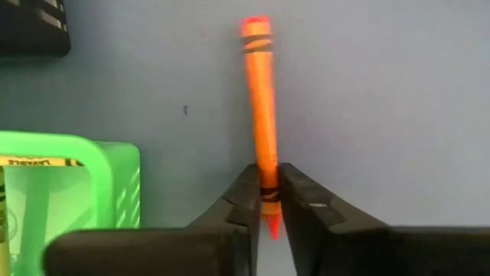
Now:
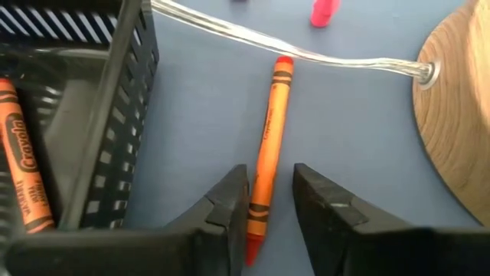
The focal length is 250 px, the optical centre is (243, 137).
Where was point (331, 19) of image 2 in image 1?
out of view
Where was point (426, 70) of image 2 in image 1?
out of view
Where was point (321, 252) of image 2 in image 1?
on the gripper
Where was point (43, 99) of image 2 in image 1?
out of view
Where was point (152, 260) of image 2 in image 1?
on the gripper
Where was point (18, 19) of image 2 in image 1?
out of view
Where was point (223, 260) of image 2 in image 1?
on the gripper
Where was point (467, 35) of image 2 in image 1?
out of view
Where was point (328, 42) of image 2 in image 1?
out of view
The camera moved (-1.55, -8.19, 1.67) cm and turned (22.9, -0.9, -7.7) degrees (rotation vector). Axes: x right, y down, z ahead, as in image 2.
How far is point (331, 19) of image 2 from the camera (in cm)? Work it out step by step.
Match in image 1: out of view, so can't triangulate
Estimated depth ≈ 12.9 cm
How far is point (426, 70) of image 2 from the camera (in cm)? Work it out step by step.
Match in image 1: out of view, so can't triangulate
Estimated depth ≈ 10.8 cm
